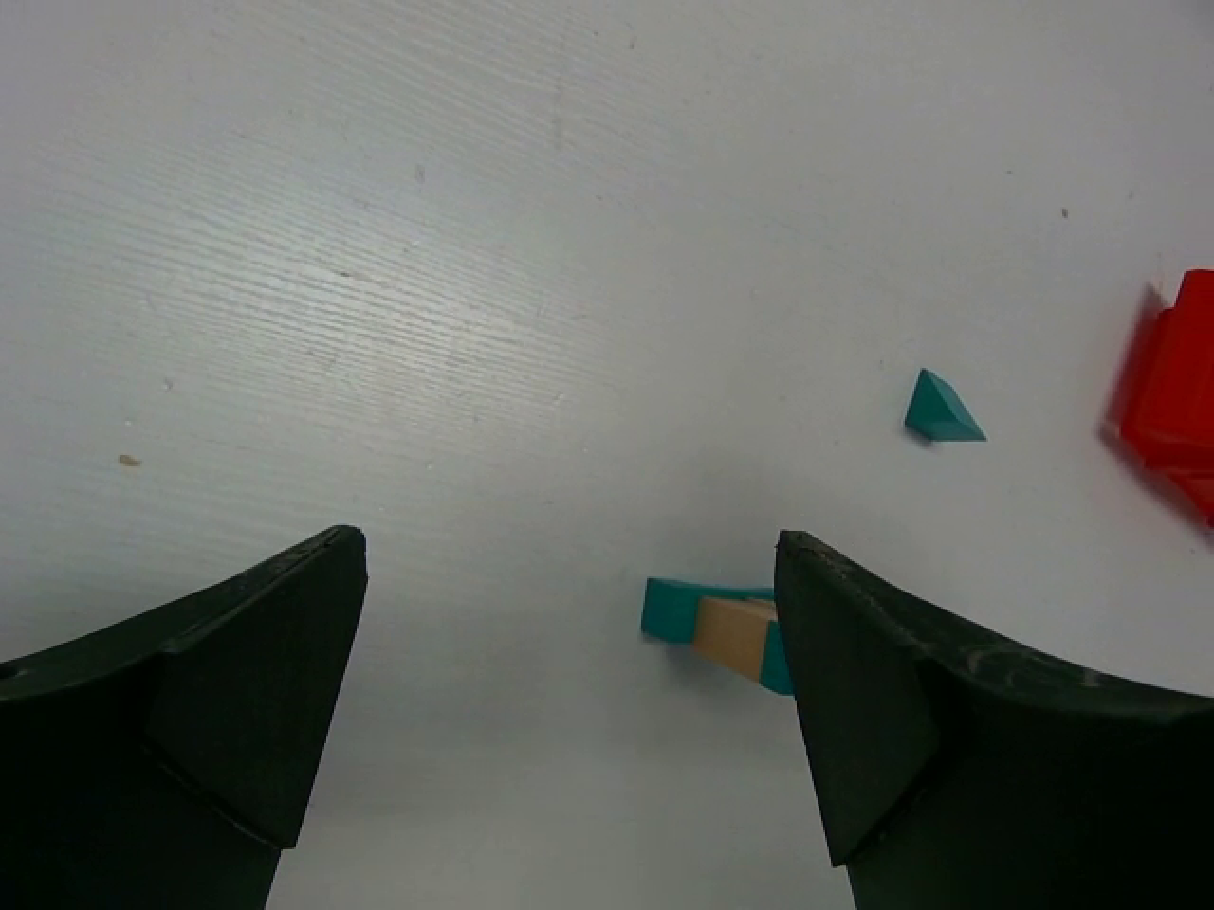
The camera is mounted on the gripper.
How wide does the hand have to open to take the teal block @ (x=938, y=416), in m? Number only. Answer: 0.026
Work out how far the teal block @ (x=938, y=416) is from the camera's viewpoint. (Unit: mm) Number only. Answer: 396
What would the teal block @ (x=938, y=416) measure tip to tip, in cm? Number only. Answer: 4.3
